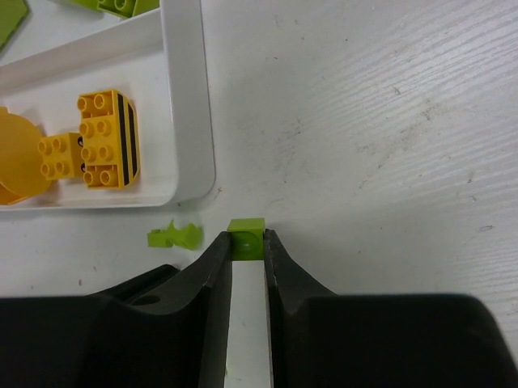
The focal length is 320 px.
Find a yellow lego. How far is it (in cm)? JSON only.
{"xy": [110, 153], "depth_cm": 20.1}
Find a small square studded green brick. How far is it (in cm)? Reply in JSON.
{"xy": [247, 230], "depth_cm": 14.0}
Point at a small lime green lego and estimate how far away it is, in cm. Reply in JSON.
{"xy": [188, 238], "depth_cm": 20.8}
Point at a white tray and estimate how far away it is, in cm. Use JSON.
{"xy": [179, 96], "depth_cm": 16.8}
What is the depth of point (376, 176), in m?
0.161
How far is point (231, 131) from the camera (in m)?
0.191
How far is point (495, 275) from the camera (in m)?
0.145
